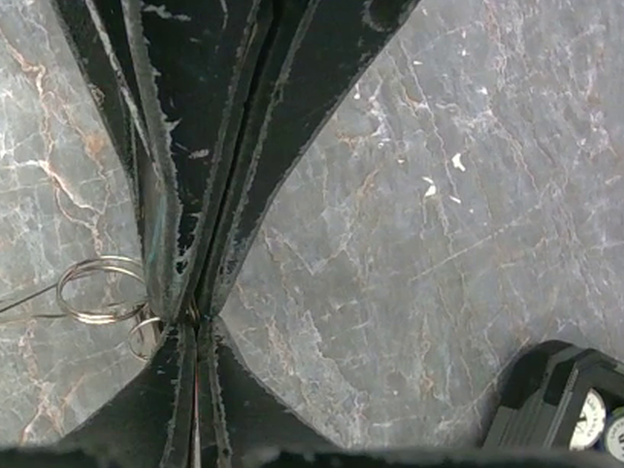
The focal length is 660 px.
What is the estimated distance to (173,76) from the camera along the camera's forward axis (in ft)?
0.28

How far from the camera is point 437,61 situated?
1.339 ft

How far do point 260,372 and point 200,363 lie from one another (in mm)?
267

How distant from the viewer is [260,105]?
95 millimetres

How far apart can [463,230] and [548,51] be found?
12.5 centimetres

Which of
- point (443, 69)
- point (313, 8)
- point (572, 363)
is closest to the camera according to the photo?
point (313, 8)

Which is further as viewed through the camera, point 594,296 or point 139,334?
point 594,296

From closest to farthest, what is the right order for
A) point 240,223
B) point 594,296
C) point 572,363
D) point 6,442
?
point 240,223, point 6,442, point 572,363, point 594,296

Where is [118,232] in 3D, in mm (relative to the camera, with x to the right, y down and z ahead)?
(-102, -1, 338)

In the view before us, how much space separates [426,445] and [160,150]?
0.36 metres

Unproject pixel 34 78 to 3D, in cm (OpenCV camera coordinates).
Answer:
(-14.1, -7.9, 31.8)

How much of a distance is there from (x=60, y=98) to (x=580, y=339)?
1.167 feet

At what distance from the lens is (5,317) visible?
0.32 metres

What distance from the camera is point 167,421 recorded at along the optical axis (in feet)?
0.28

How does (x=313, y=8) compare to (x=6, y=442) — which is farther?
(x=6, y=442)

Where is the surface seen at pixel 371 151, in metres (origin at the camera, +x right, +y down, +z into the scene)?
(0.032, -0.047, 0.393)

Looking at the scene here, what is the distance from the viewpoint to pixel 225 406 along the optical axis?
0.300ft

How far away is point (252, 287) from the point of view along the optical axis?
367 millimetres

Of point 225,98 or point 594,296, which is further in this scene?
point 594,296

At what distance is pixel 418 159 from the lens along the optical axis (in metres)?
0.41

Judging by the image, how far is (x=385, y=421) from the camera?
1.322ft

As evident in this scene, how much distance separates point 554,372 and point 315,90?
1.101ft

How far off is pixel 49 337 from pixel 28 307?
0.02 meters
